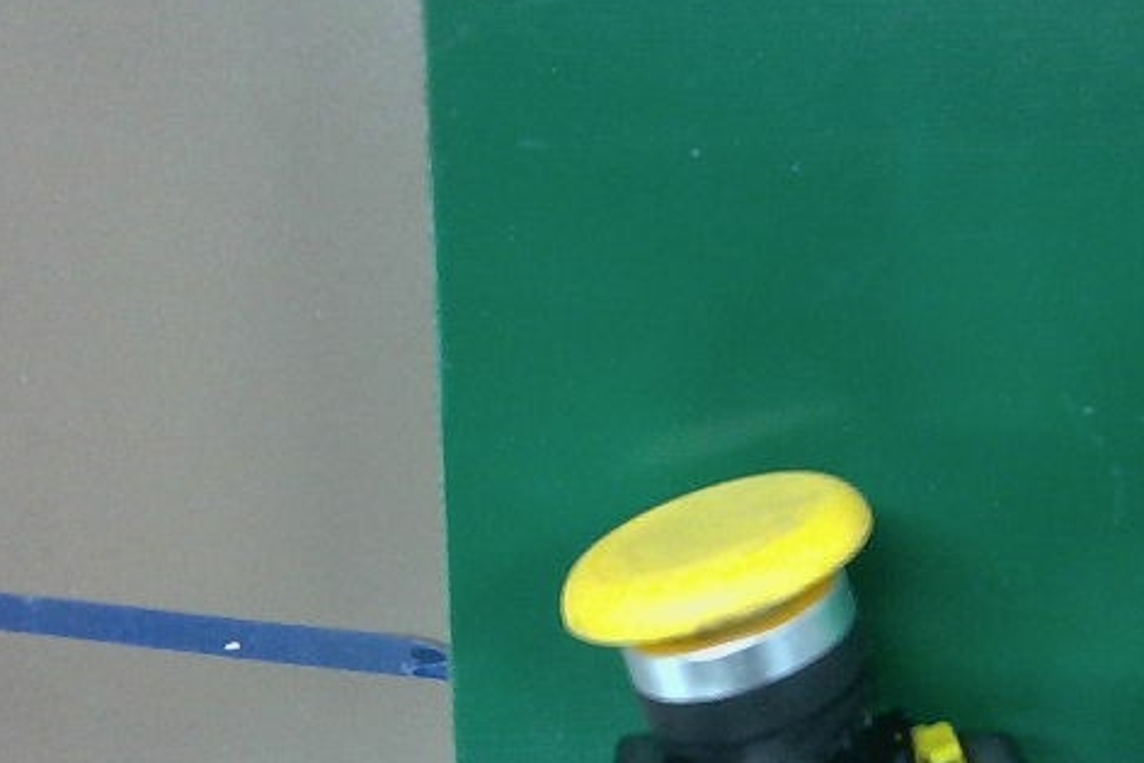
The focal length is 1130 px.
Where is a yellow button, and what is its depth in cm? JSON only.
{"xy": [713, 565], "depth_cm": 13.6}
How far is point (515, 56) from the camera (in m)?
0.152
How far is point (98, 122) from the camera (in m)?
0.242
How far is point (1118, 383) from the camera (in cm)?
14.8
